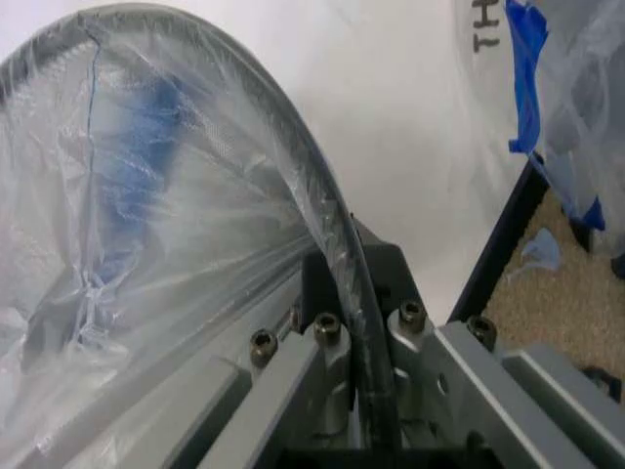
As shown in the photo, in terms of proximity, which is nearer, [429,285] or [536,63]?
[536,63]

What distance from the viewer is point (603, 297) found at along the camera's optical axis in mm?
376

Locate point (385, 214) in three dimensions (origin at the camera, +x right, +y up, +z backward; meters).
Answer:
(0.099, 0.023, -0.417)

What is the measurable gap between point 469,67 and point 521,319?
276 millimetres

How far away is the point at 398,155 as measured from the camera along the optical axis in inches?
15.63

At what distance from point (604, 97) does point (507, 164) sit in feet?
0.517

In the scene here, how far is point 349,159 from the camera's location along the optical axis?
0.383 m

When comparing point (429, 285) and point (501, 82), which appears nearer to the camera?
point (501, 82)

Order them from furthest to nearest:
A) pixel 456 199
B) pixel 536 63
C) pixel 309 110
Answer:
pixel 456 199, pixel 309 110, pixel 536 63

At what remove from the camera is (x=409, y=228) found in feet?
1.420

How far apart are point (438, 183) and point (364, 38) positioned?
17.5 cm

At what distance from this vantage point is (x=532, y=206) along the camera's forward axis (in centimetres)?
46.4

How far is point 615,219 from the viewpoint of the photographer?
1.082ft

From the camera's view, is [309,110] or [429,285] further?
[429,285]

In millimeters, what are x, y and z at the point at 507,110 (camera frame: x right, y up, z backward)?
(262, 126, -415)

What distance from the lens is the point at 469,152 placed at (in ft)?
1.382

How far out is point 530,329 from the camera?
437 millimetres

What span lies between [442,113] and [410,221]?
0.110 meters

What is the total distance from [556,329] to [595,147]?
0.644ft

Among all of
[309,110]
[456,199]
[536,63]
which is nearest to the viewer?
[536,63]

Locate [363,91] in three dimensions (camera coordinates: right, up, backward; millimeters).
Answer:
(62, 126, -364)

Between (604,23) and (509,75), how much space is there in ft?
0.356

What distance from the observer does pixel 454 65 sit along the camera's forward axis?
1.250ft
